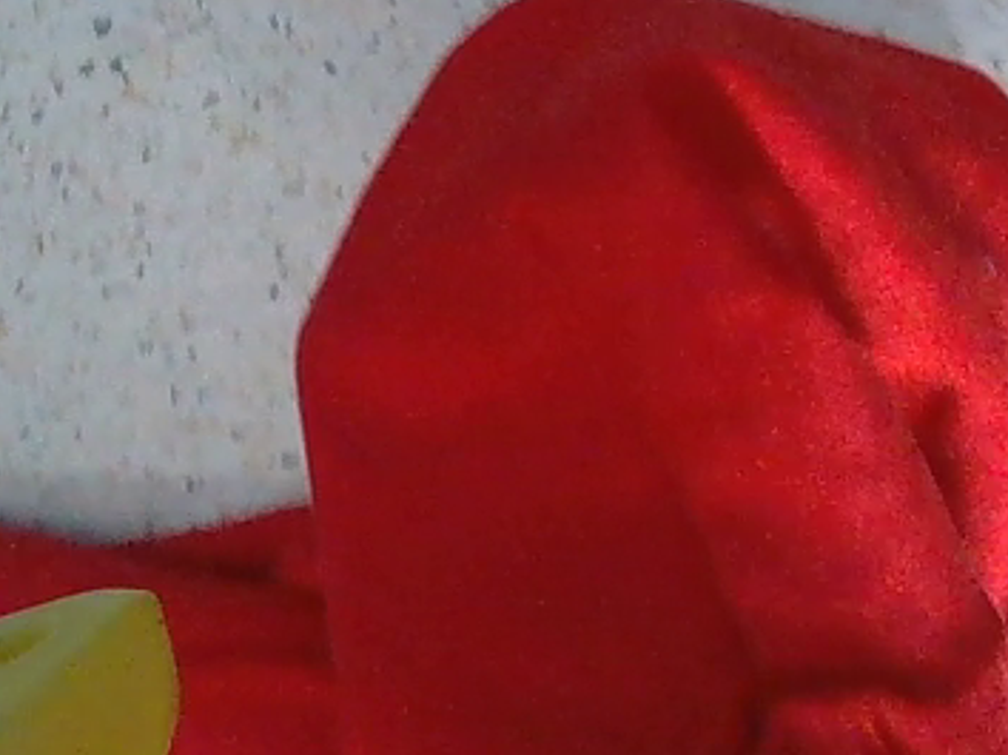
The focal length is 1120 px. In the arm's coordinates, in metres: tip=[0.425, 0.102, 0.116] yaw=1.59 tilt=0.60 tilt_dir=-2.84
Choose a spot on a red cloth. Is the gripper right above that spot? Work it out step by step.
Red cloth: at (693, 346)
Spot straight below the gripper: (692, 550)
Offset right in the image: about 0.001 m
Offset up in the image: about 0.025 m
Image right, in the arm's axes = (cos(yaw), sin(yaw)) = (cos(1.59), sin(1.59)) = (-0.019, 1.000)
Image up, in the arm's axes = (-sin(yaw), cos(yaw)) = (-1.000, -0.019)
Move = offset right * image right + offset up * image up = 0.001 * (-0.019, 1.000) + 0.025 * (-1.000, -0.019) = (-0.025, 0.001) m
New position = tip + move = (0.425, 0.102) + (-0.025, 0.001) = (0.400, 0.103) m
Length of the move = sqrt((-0.025)^2 + 0.001^2) = 0.025 m
Lined up (within 0.02 m)? 0.025 >= 0.02, so no
